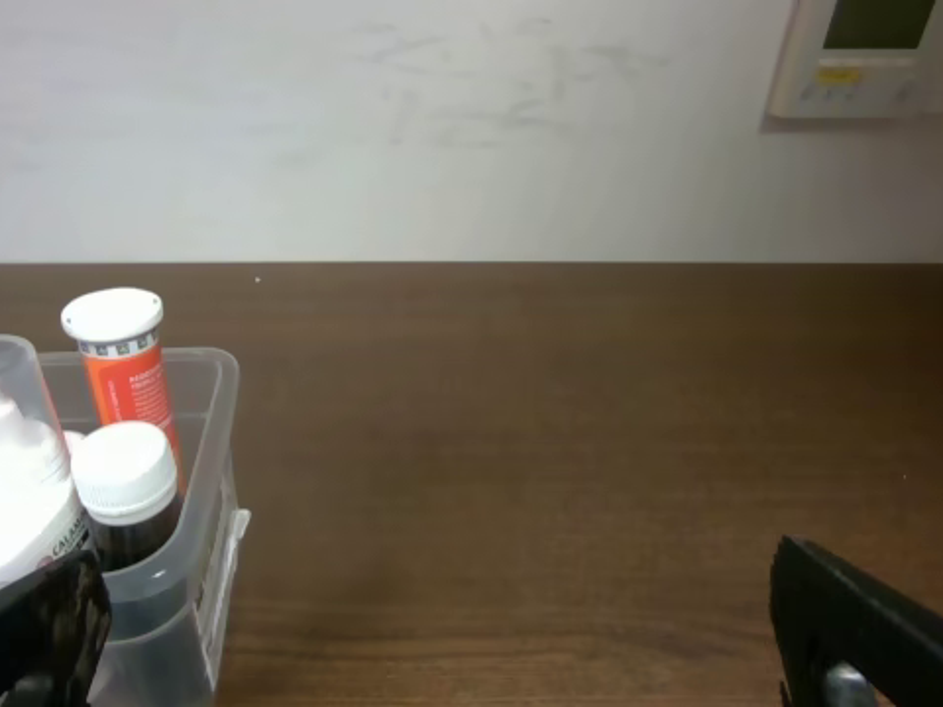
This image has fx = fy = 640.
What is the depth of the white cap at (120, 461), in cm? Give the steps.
True size ~ 3.3 cm
Endpoints: (107, 427), (144, 519)
Apparent size = sqrt((144 - 107)**2 + (519 - 427)**2) = 99 px
Distance = focal length * true size / apparent size = 640 * 3.3 / 99 = 21.3 cm
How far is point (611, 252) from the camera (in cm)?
63.5
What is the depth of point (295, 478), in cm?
36.2
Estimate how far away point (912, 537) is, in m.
0.33
